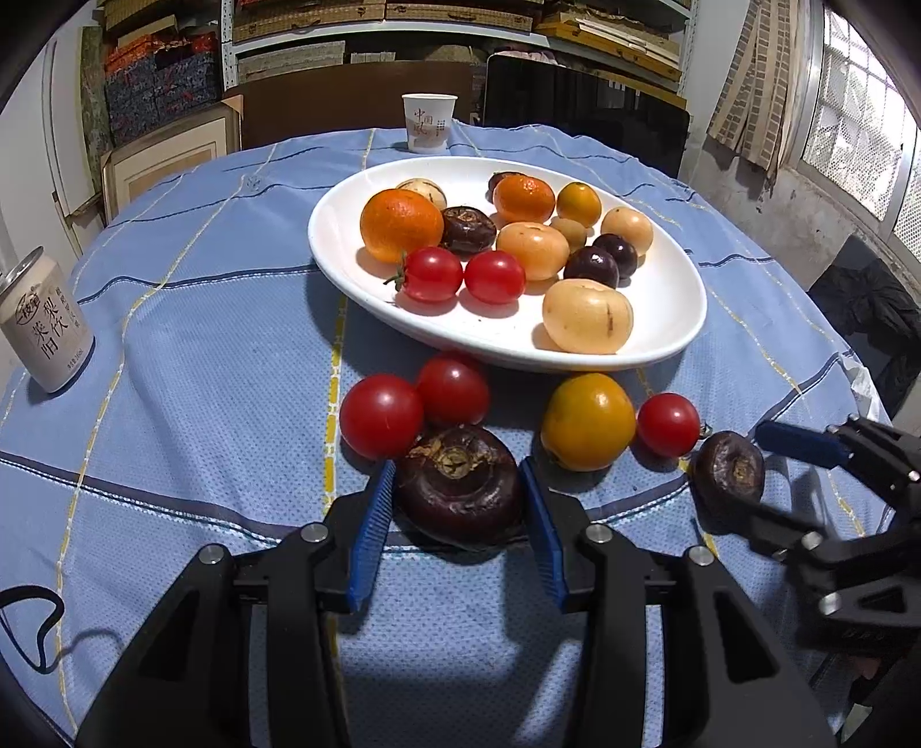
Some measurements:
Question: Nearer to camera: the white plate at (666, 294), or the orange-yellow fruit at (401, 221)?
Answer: orange-yellow fruit

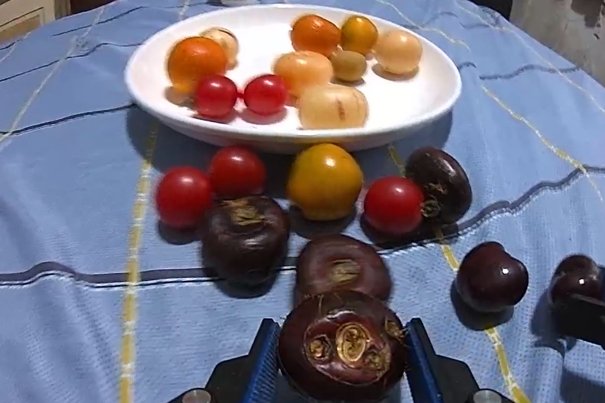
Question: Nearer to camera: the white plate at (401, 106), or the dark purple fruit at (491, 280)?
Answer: dark purple fruit

